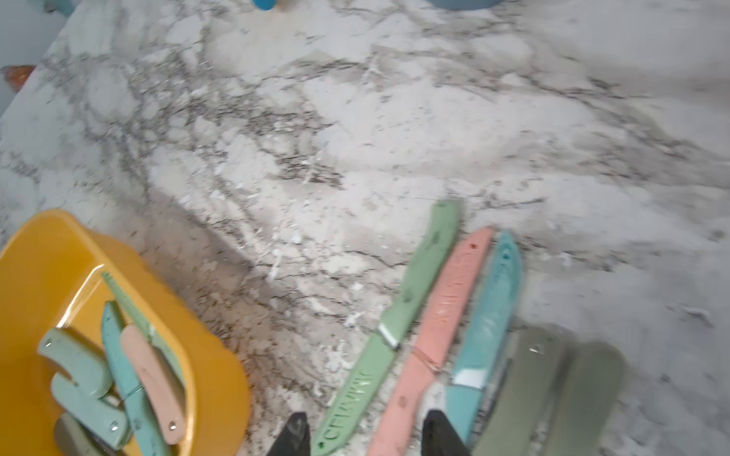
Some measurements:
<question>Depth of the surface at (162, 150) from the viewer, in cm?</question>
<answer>33.5</answer>
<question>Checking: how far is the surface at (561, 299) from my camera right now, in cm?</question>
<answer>18.8</answer>
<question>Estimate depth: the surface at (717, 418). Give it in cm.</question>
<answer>15.4</answer>
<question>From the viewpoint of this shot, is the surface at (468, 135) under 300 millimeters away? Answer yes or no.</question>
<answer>Yes.</answer>
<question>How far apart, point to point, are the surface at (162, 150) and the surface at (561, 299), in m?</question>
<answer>0.366</answer>
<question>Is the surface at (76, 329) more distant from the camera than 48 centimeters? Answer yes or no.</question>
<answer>No.</answer>
